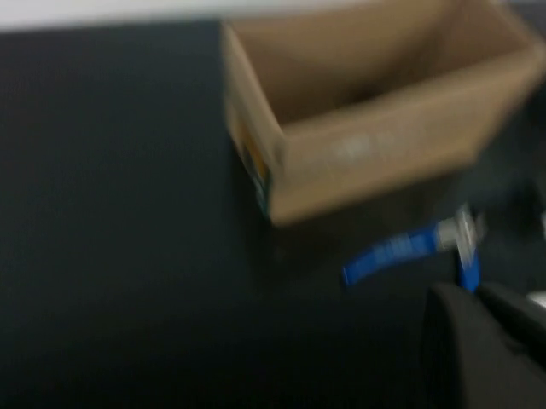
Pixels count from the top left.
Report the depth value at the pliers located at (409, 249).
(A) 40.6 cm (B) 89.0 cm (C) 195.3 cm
(A)
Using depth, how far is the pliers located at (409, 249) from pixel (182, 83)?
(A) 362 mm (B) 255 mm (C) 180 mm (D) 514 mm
(B)
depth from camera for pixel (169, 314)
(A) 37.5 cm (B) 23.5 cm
(A)
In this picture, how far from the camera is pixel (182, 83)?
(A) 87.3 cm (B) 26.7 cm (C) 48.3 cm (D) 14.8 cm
(C)
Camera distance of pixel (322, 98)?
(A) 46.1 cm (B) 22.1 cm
(A)
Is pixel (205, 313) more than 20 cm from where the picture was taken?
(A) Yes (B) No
(A)
